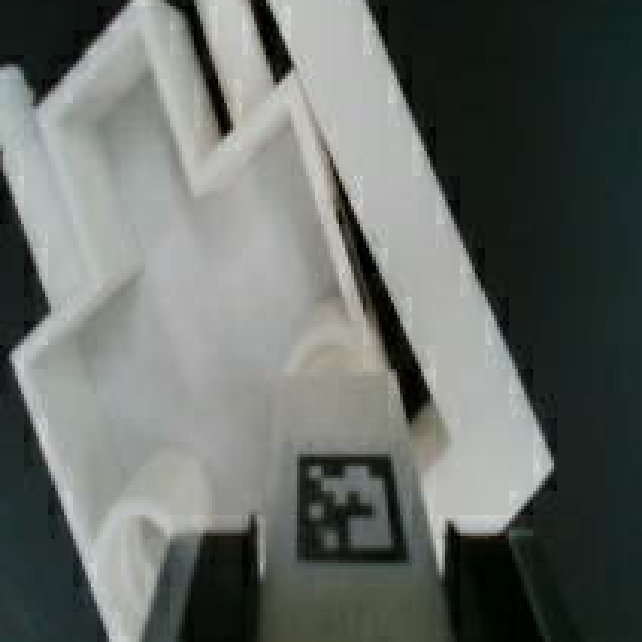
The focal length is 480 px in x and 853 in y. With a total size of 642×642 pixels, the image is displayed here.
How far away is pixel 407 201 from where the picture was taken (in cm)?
13.2

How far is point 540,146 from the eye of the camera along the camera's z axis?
0.153 metres

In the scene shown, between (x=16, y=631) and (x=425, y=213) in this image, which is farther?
(x=16, y=631)

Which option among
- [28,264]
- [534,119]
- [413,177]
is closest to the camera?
[413,177]

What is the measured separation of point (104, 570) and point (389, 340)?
0.103 m

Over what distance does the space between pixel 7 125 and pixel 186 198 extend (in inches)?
2.27

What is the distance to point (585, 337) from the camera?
0.159 m

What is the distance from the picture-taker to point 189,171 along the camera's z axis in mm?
138

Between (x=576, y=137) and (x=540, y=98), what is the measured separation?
0.53 inches

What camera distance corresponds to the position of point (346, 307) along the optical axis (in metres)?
0.151

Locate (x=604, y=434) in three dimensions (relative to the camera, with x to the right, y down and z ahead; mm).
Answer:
(95, 21, 161)

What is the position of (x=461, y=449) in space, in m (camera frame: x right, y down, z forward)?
(0.040, 0.021, 0.137)

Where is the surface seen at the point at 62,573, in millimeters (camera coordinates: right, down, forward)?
(-102, 56, 189)

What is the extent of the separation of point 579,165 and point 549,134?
11 mm

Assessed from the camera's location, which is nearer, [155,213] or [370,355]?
[370,355]

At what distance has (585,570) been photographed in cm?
16.7

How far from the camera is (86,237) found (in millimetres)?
145

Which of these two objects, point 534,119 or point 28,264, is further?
point 28,264

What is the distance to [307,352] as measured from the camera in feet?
0.481

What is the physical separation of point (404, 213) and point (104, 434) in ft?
0.388

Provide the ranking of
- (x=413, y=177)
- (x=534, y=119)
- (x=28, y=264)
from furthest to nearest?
1. (x=28, y=264)
2. (x=534, y=119)
3. (x=413, y=177)

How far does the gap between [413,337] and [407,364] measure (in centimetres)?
2.9

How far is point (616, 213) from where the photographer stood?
0.153 meters
